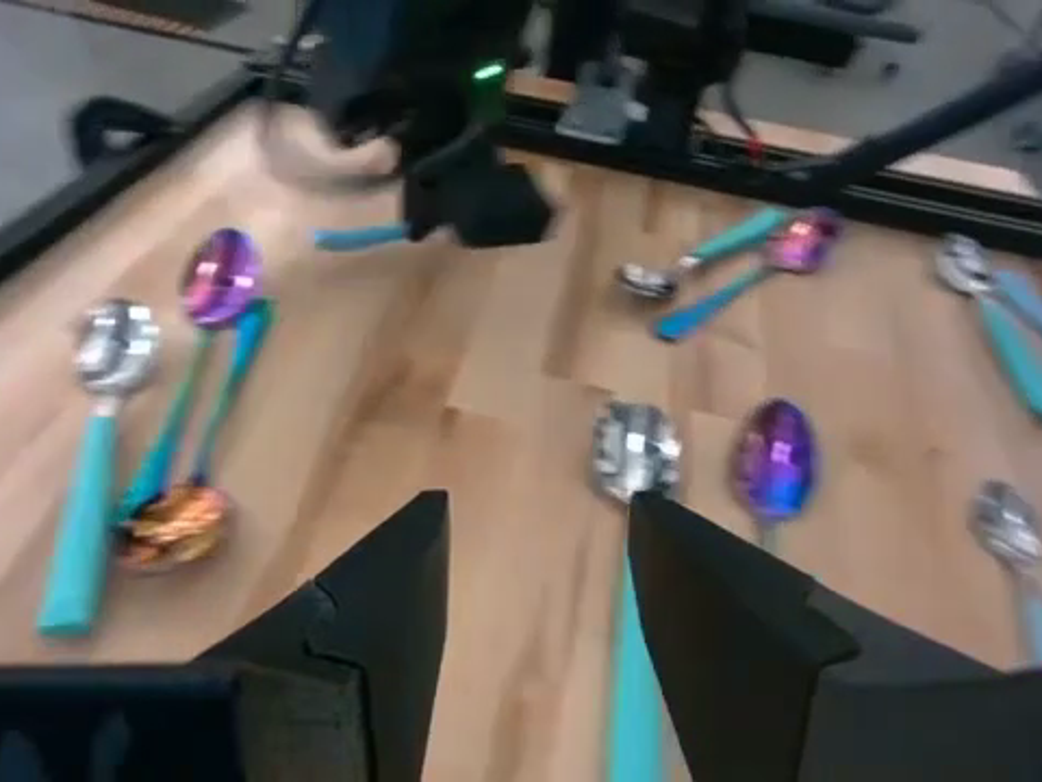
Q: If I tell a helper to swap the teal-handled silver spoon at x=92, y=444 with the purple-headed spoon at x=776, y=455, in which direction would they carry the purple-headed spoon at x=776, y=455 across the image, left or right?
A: Left.
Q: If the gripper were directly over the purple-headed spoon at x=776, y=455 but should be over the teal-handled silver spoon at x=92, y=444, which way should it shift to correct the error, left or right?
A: Left.
